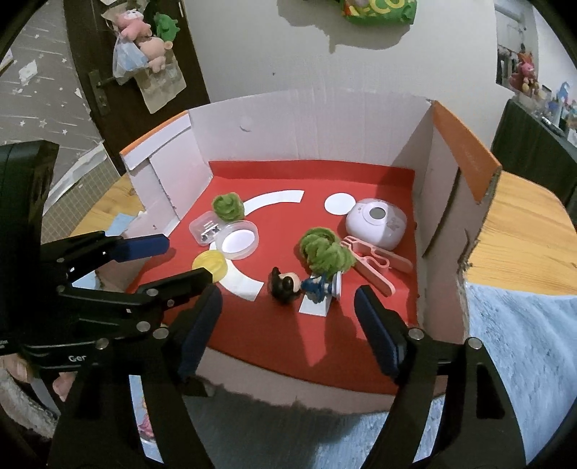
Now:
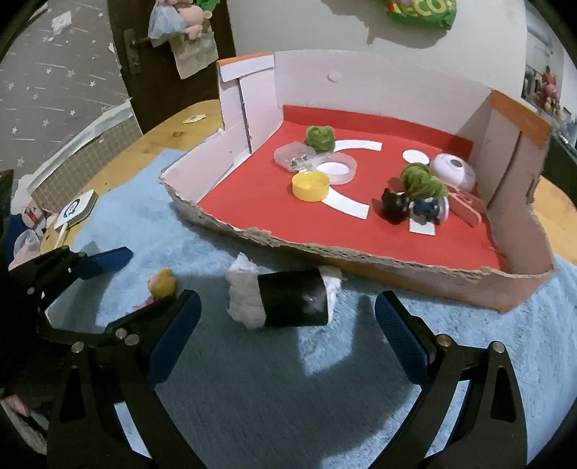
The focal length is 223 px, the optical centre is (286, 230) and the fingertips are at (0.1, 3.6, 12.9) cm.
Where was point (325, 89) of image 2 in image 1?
[242, 139]
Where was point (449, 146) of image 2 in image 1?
[384, 180]
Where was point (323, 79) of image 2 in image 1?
[238, 130]
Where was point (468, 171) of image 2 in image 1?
[392, 223]
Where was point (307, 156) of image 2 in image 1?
[218, 226]
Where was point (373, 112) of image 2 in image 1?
[296, 155]
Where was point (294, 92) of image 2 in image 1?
[215, 147]
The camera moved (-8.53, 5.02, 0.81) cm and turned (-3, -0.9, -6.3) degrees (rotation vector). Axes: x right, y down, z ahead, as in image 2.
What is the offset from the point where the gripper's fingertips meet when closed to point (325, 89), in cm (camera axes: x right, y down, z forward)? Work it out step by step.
Match in image 1: (242, 139)
Lens distortion: too large to triangulate
Depth ~ 23.4 cm
Right of the camera ~ 4.9 cm
Down from the camera ~ -17.5 cm
From the fingertips = (right, down, depth) - fingertips = (4.9, -17.5, 23.4) - (0.1, 3.6, 12.9) = (4.8, -21.1, 10.5) cm
Between the fingers? no
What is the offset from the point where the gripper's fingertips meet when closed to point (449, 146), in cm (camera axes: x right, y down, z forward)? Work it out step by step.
Match in image 1: (384, 180)
Lens distortion: too large to triangulate
Depth ~ 20.6 cm
Right of the camera ~ 20.0 cm
Down from the camera ~ -10.3 cm
From the fingertips = (right, down, depth) - fingertips = (20.0, -10.3, 20.6) - (0.1, 3.6, 12.9) = (19.9, -13.9, 7.7) cm
Between the fingers? no
